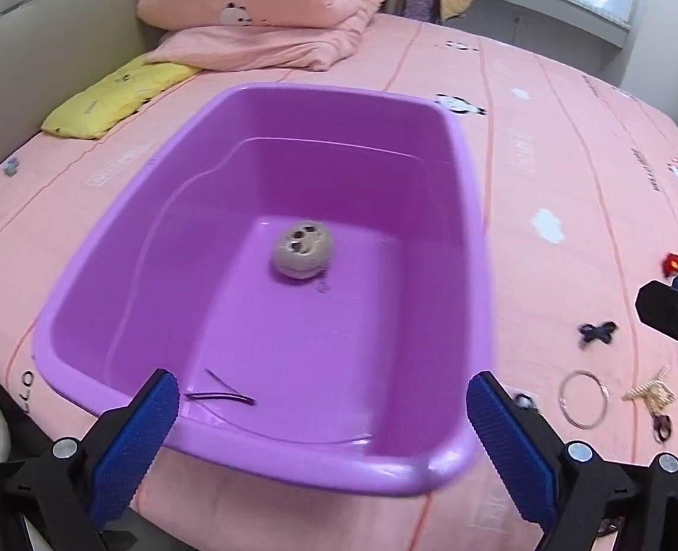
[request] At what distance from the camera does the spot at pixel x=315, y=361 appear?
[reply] 36.4 centimetres
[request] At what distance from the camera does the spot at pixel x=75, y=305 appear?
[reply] 18.7 centimetres
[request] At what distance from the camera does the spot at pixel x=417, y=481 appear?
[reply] 13.0 centimetres
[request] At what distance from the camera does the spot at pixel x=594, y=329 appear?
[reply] 37.9 centimetres
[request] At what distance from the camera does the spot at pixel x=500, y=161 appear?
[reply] 61.9 centimetres
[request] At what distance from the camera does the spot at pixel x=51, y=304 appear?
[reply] 17.2 centimetres
